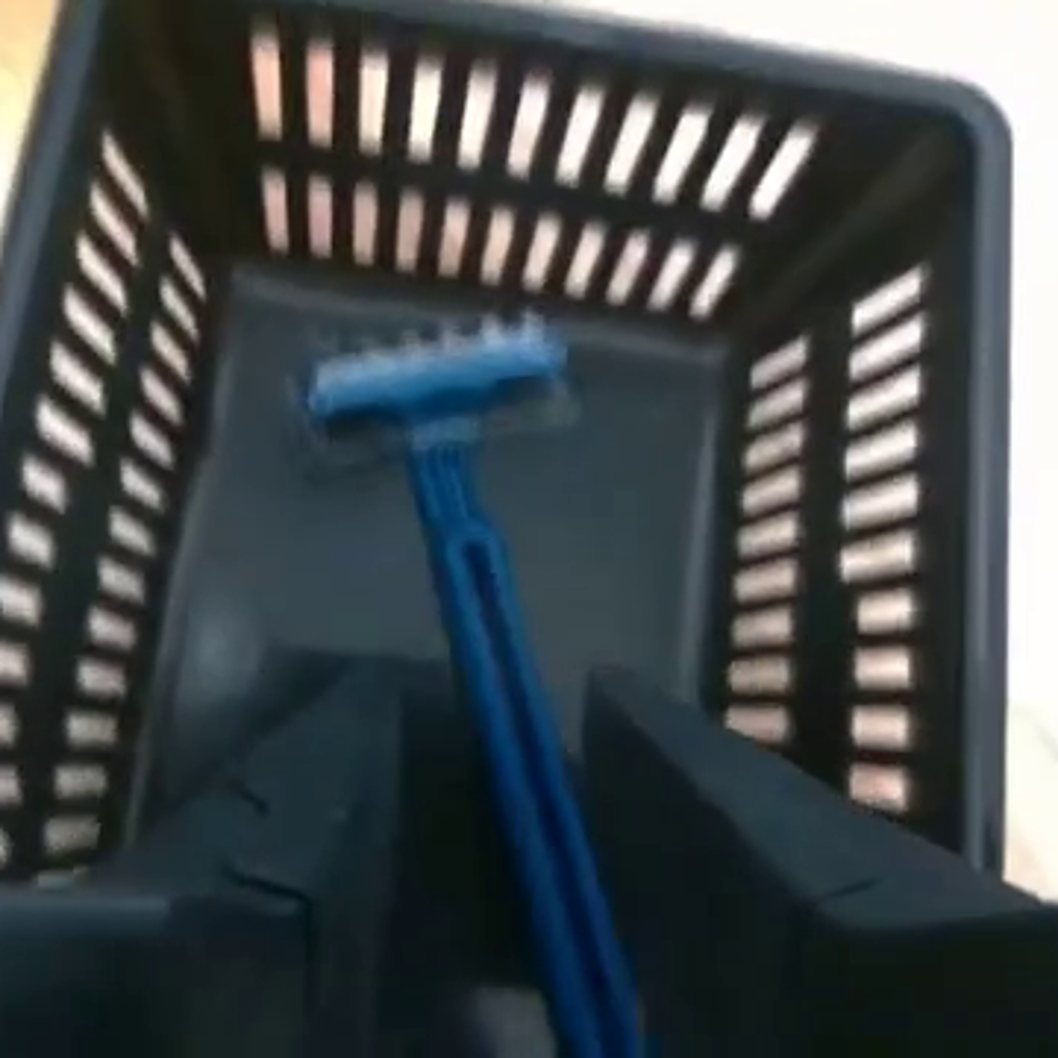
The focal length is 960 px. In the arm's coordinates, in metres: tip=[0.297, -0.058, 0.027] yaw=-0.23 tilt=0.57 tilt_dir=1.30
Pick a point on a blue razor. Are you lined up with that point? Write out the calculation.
Blue razor: at (456, 530)
Where the gripper would land: (483, 707)
Offset right in the picture ≈ -0.004 m
Offset up in the picture ≈ 0.027 m
Picture right, in the arm's axes = (cos(yaw), sin(yaw)) = (cos(-0.23), sin(-0.23)) = (0.974, -0.228)
Picture up, in the arm's axes = (-sin(yaw), cos(yaw)) = (0.228, 0.974)
Move = offset right · picture right + offset up · picture up = -0.004 · (0.974, -0.228) + 0.027 · (0.228, 0.974) = (0.002, 0.027) m
New position = tip + move = (0.297, -0.058) + (0.002, 0.027) = (0.299, -0.031) m
Length of the move = √(0.002² + 0.027²) = 0.027 m
Lined up (within 0.02 m)? 0.027 ≥ 0.02, so no
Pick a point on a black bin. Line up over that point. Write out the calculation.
Black bin: at (77, 592)
Where the gripper would land: (483, 707)
Offset right in the picture ≈ -0.053 m
Offset up in the picture ≈ 0.013 m
Picture right, in the arm's axes = (cos(yaw), sin(yaw)) = (cos(-0.23), sin(-0.23)) = (0.974, -0.228)
Picture up, in the arm's axes = (-sin(yaw), cos(yaw)) = (0.228, 0.974)
Move = offset right · picture right + offset up · picture up = -0.053 · (0.974, -0.228) + 0.013 · (0.228, 0.974) = (-0.049, 0.025) m
New position = tip + move = (0.297, -0.058) + (-0.049, 0.025) = (0.248, -0.033) m
Length of the move = √((-0.049)² + 0.025²) = 0.055 m
Already lined up (within 0.02 m)? 0.055 ≥ 0.02, so no
